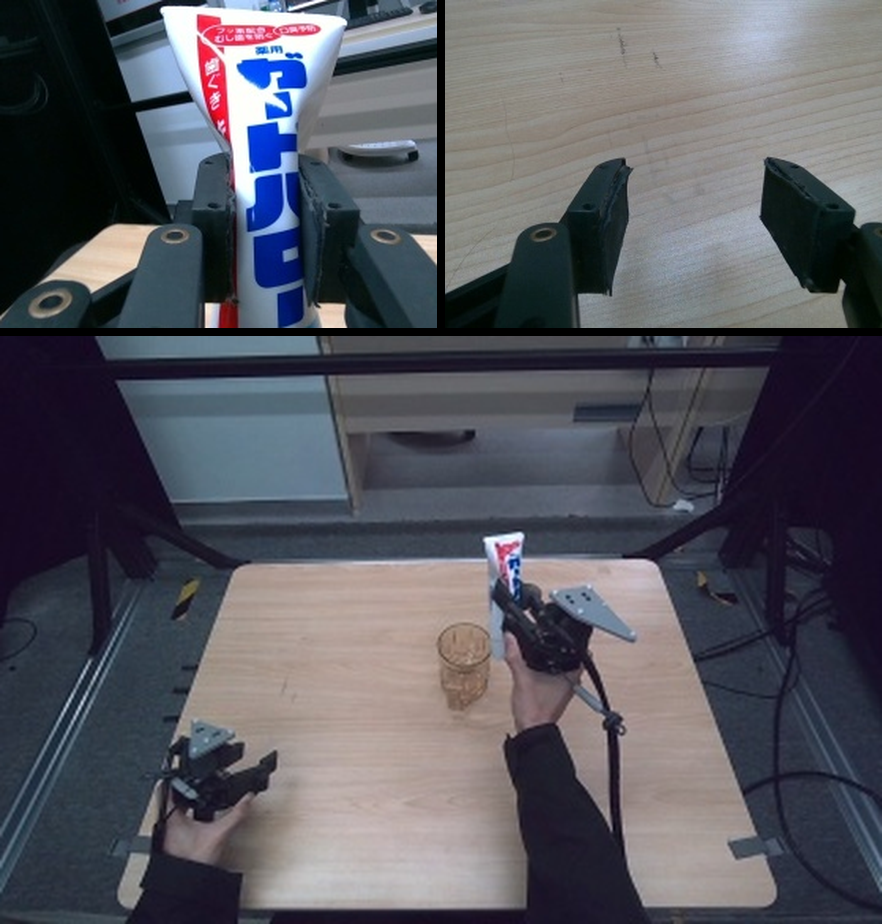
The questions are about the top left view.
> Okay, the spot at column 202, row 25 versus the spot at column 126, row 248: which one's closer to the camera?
spot at column 202, row 25
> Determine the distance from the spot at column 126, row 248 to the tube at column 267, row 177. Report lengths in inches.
20.0
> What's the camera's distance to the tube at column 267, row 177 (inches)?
3.4
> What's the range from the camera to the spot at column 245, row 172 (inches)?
3.5
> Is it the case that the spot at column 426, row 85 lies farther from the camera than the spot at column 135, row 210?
nope
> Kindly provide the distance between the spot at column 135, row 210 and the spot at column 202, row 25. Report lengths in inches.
61.8
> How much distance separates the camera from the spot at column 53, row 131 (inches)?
54.0
